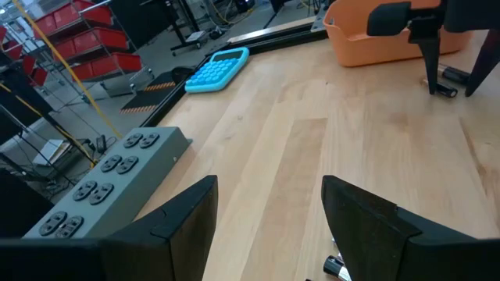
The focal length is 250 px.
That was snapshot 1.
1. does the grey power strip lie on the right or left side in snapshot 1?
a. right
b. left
b
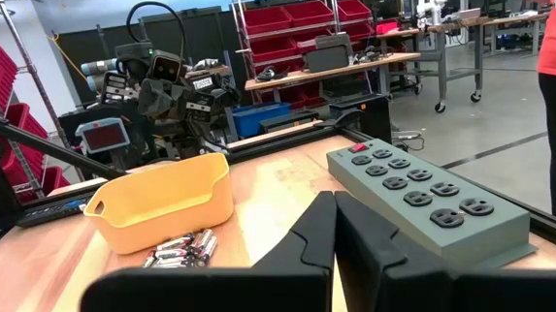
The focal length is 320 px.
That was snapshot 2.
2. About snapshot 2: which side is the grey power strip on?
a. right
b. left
a
